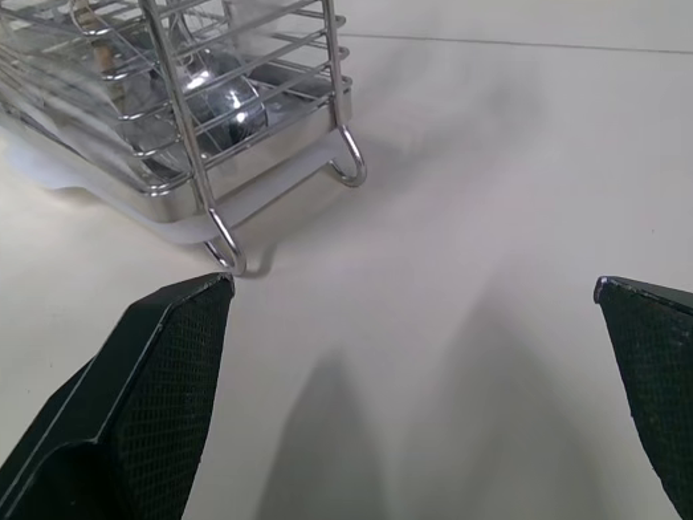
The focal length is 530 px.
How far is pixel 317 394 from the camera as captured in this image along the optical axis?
12.4 cm

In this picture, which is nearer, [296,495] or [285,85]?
[296,495]

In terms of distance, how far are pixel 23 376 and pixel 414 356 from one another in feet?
0.34

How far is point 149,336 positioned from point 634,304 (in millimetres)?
78

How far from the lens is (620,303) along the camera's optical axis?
93mm

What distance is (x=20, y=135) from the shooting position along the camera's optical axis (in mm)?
211

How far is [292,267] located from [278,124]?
50 millimetres

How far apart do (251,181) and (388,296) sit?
61 mm

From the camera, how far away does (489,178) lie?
7.25 inches

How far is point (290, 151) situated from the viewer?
182mm

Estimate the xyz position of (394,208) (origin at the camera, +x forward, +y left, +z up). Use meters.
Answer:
(0.178, -0.016, 0.017)

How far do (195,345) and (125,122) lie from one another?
0.09 metres

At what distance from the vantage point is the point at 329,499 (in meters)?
0.10

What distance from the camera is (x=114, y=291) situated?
0.526 feet

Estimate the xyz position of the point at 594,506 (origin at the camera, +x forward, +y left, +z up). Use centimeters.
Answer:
(9.8, -4.6, -4.6)

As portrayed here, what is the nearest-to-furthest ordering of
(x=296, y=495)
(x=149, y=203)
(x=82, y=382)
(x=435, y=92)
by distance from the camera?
1. (x=82, y=382)
2. (x=296, y=495)
3. (x=149, y=203)
4. (x=435, y=92)

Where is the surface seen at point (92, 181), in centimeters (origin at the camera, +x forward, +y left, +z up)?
(18.2, 9.0, 2.8)

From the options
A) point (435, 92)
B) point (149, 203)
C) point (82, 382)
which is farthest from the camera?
point (435, 92)

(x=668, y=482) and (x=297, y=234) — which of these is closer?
(x=668, y=482)

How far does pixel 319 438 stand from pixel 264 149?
97 mm

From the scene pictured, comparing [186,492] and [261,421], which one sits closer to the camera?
[186,492]

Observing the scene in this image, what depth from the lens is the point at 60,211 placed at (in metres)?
0.20

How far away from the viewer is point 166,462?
69 mm
